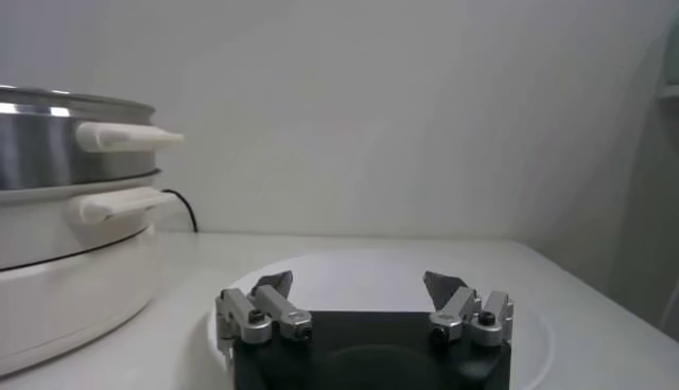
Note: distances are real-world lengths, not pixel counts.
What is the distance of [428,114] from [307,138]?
227 mm

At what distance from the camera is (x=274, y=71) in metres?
0.637

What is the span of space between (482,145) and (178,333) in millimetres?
572

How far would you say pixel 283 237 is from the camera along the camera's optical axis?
0.672 metres

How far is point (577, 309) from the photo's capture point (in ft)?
1.324

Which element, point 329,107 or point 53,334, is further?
point 329,107

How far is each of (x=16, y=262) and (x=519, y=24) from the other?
73.8 centimetres

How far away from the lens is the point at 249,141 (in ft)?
2.167

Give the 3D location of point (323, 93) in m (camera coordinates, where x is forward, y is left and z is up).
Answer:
(0.639, 0.037, 0.191)

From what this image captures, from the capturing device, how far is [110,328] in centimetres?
31.9

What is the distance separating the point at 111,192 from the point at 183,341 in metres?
0.146

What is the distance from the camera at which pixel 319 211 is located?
684mm

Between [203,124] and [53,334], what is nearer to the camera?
[53,334]

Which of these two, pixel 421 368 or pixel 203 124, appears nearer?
pixel 421 368

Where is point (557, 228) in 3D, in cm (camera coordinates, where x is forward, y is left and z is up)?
(68.6, -42.0, -5.7)

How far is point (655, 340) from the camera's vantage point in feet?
1.131

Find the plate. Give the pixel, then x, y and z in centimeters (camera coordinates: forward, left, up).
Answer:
(350,270), at (45.9, -0.9, -9.3)

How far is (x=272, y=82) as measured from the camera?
2.104 ft
